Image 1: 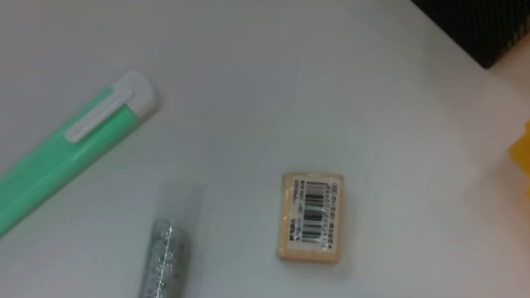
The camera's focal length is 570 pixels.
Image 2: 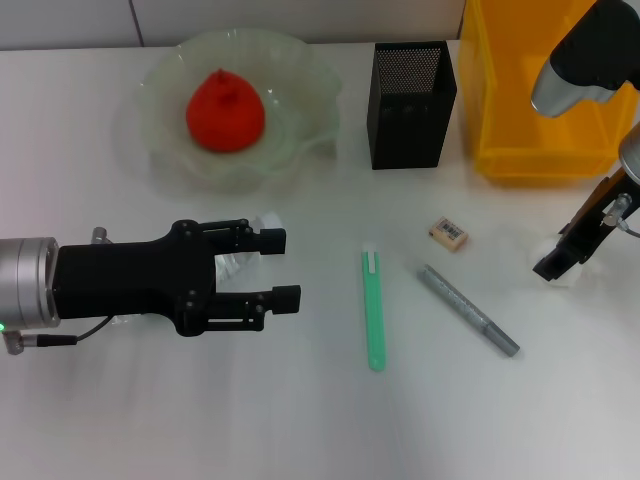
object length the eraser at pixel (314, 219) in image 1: 0.032 m
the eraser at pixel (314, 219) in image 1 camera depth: 0.208 m
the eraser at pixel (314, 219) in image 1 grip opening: 0.022 m
